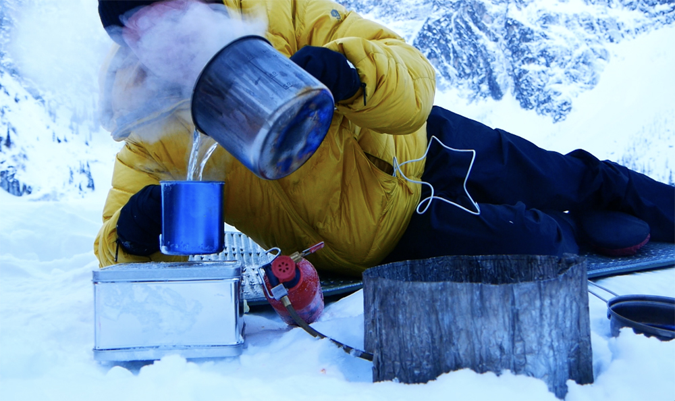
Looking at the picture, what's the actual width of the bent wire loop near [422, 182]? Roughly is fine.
Approx. 0.12 m
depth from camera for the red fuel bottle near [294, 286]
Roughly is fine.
Approx. 0.88 m
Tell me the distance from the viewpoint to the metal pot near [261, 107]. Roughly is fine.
Approx. 0.71 m
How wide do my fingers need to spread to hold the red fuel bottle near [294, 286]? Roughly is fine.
Approx. 0.08 m
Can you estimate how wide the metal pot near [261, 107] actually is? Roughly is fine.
Approx. 0.15 m
